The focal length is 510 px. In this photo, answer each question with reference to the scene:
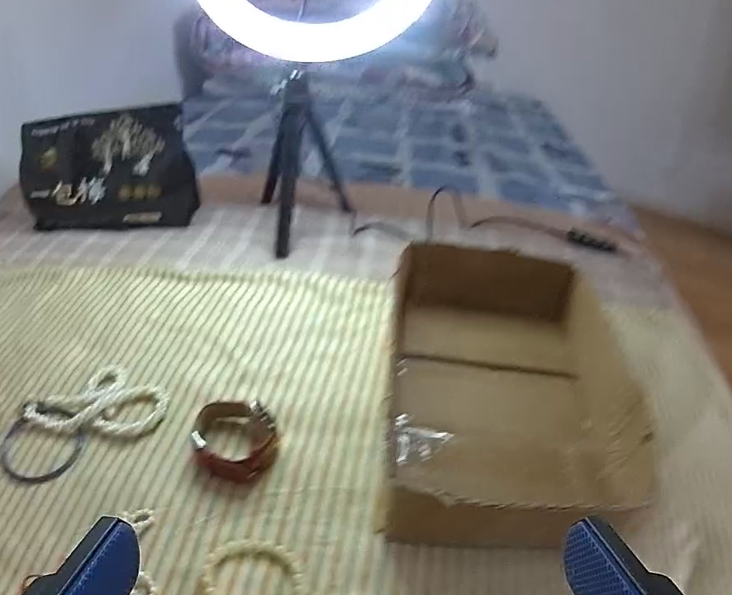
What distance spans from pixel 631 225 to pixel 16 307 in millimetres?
866

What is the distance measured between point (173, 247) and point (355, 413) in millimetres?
311

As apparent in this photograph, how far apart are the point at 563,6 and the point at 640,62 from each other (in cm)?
33.1

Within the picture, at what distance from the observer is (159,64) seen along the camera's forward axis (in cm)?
108.5

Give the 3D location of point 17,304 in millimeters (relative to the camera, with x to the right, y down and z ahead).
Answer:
(-362, -6, 442)

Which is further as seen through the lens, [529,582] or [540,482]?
[540,482]

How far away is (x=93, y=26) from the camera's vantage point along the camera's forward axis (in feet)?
2.592

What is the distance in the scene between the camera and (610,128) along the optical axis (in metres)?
1.626

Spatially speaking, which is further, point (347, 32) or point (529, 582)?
point (347, 32)

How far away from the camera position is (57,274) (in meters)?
0.480

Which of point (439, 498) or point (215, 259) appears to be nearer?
point (439, 498)

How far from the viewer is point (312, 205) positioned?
64.7cm

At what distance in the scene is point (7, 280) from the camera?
46.9 centimetres

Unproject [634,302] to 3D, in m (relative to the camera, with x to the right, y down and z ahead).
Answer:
(0.305, -0.003, 0.521)

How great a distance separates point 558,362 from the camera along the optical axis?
41.7cm

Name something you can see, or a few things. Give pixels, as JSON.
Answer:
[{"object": "cream bracelet", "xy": [251, 582]}]

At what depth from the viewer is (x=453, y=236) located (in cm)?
60.5

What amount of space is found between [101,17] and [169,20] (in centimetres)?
30.8
